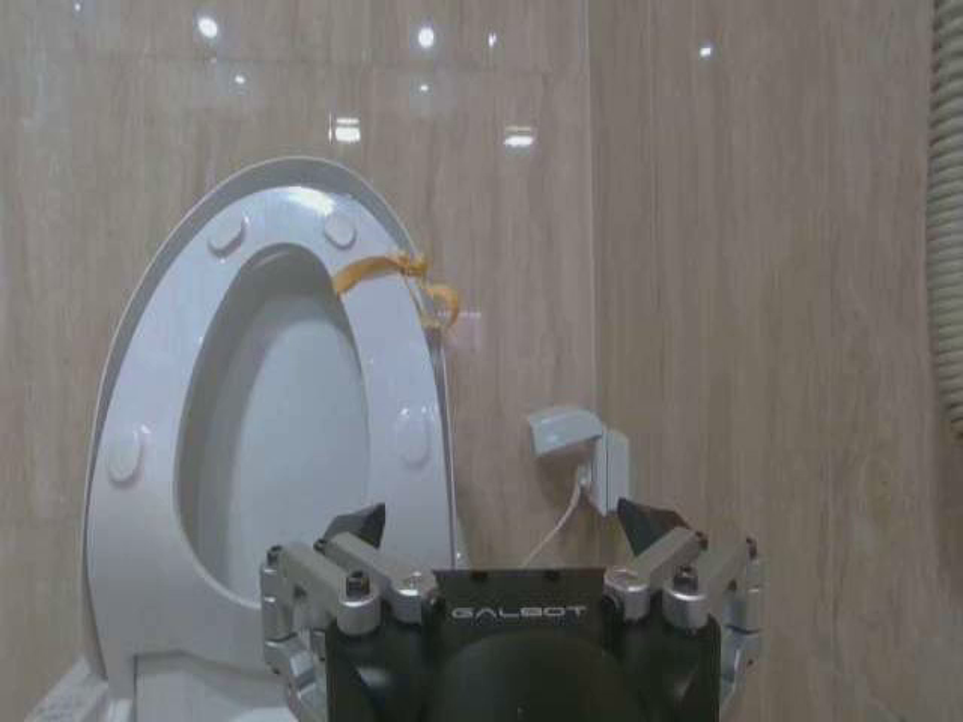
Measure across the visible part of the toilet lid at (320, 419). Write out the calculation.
True size ~ 35.7 cm
Opposite edges: (93, 435), (445, 411)
Size in pixels = sqrt((445 - 93)**2 + (435 - 411)**2) = 353 px
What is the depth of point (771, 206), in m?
0.413
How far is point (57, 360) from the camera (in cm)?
75.2
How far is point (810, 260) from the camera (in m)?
0.367
